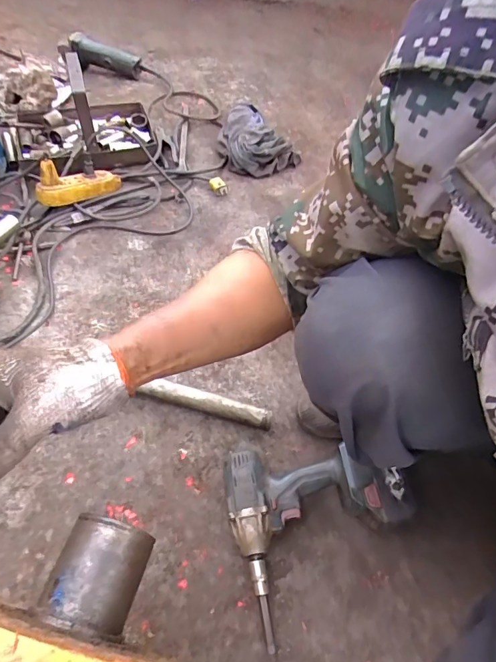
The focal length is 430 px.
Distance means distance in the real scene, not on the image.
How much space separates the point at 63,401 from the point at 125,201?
2.452ft

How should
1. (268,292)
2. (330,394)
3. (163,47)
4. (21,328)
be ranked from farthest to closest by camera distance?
(163,47) > (21,328) > (268,292) > (330,394)

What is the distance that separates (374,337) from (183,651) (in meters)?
0.463

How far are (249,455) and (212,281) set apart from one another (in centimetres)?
27.6

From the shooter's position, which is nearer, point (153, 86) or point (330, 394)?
point (330, 394)

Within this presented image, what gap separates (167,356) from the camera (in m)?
0.392

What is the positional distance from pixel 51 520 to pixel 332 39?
4.591 feet

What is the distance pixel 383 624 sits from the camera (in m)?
0.521

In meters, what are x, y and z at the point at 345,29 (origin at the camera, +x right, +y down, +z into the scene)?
(0.287, -0.879, 1.324)

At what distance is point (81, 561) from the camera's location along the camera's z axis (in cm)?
34.6

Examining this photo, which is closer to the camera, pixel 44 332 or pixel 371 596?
pixel 371 596

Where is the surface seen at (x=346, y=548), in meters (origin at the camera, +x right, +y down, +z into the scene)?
(0.132, 0.294, 0.566)

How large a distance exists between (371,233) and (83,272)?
0.673 m

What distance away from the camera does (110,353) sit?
1.158 feet

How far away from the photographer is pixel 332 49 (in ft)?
4.197

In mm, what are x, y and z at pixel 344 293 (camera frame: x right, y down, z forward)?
(70, -26, 318)

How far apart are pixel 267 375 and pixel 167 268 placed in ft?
1.002

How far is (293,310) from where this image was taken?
44.3 cm

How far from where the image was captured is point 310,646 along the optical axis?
50.7 centimetres

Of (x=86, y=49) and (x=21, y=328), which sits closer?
(x=21, y=328)

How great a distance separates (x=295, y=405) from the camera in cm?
69.6

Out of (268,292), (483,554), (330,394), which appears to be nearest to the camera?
(330,394)

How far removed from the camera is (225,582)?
545mm
